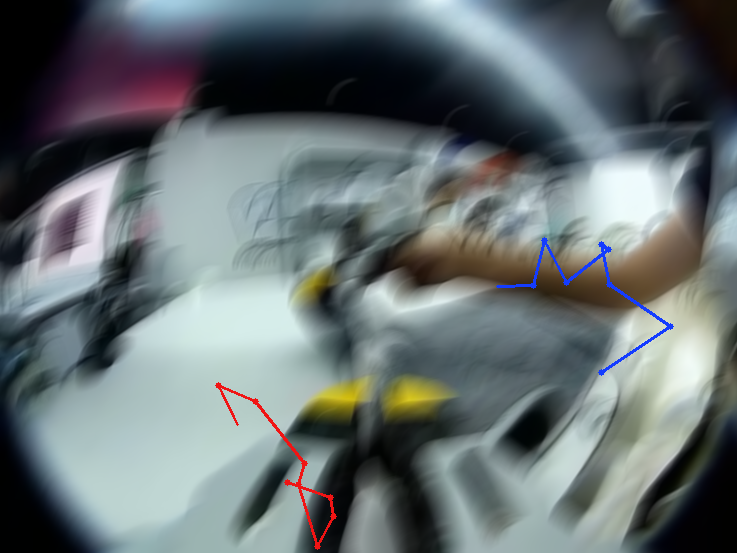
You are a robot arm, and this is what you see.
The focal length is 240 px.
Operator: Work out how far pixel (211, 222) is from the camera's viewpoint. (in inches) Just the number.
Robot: 87.7
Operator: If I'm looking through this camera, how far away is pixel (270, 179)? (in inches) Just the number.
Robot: 99.4
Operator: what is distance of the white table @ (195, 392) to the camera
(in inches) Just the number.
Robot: 7.8
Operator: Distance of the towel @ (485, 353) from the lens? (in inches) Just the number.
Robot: 10.6
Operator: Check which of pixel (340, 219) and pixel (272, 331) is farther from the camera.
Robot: pixel (340, 219)
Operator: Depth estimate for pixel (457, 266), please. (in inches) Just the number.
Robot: 9.9
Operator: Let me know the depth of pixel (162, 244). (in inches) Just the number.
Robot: 73.6
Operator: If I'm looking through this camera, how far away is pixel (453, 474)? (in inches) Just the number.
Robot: 1.8
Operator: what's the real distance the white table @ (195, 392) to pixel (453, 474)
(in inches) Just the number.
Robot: 11.0
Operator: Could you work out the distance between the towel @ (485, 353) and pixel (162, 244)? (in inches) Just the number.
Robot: 113.4
